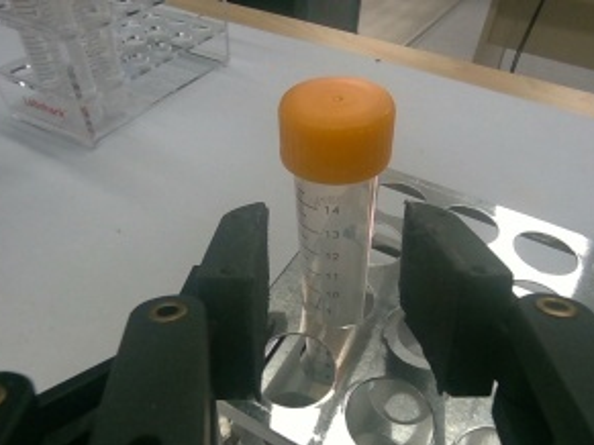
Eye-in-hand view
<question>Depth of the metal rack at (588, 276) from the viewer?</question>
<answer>125 mm</answer>
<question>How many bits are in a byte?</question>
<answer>Eight bits</answer>
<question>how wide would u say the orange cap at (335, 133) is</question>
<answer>20 mm</answer>
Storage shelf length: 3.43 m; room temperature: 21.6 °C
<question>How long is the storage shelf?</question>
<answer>The storage shelf is 3.43 m long.</answer>
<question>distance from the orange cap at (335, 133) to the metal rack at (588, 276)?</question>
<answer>96 mm</answer>
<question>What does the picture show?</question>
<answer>A dark two-fingered gripper is positioned around a capped, clear graduated tube standing in a rack on a light-colored table.</answer>
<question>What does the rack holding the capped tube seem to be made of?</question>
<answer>It seems to be made of shiny metal.</answer>
